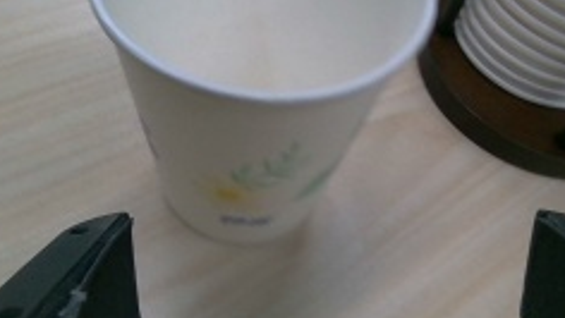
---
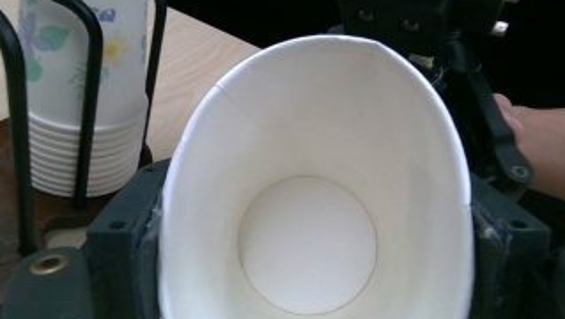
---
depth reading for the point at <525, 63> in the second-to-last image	0.189 m
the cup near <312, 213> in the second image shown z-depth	0.111 m
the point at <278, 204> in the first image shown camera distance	0.136 m
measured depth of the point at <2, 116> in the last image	0.264 m
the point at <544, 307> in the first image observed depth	0.087 m
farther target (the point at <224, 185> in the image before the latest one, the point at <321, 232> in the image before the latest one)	The point at <321, 232> in the image before the latest one
